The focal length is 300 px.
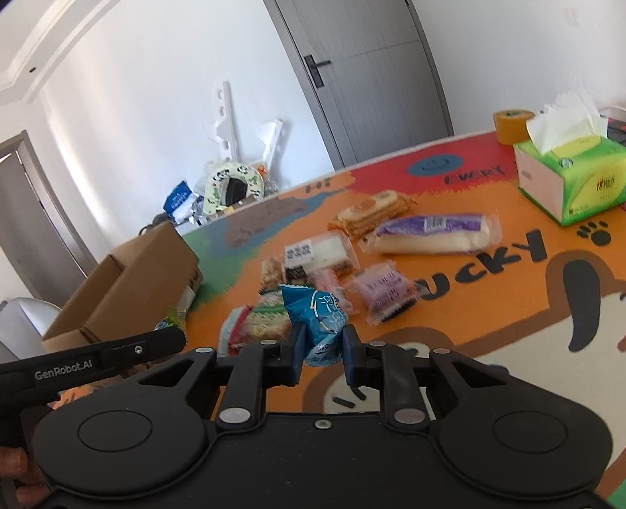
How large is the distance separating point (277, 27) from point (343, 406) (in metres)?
1.998

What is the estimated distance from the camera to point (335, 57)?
1.554m

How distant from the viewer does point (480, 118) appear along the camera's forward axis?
1.237 metres

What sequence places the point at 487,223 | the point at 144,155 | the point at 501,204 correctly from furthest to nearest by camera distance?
1. the point at 144,155
2. the point at 501,204
3. the point at 487,223

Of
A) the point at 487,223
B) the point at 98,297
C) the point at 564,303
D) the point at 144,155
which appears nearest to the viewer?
the point at 564,303

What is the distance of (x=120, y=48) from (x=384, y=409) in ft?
8.360

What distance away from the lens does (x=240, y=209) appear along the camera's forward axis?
629 millimetres

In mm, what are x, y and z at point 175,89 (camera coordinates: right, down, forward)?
(-955, -1135, 1672)

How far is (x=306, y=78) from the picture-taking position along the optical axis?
1.639 m

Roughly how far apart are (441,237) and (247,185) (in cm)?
165.5

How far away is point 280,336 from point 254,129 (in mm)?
1869

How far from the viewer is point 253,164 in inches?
73.99

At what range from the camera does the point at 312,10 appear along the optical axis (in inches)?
54.51

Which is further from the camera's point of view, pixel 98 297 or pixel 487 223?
pixel 98 297

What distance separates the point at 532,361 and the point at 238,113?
6.612 feet

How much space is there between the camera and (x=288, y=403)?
19.7 cm

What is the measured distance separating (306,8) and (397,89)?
0.795 m

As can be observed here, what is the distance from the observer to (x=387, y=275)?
0.232 m

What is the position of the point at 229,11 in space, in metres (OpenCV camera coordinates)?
(-0.551, -1.557, 1.382)

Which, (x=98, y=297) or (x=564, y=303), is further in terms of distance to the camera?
(x=98, y=297)

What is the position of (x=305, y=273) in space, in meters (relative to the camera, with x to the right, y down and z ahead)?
(-0.008, 0.018, 0.288)

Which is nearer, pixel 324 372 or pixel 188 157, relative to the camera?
pixel 324 372

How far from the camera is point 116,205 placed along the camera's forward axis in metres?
2.181
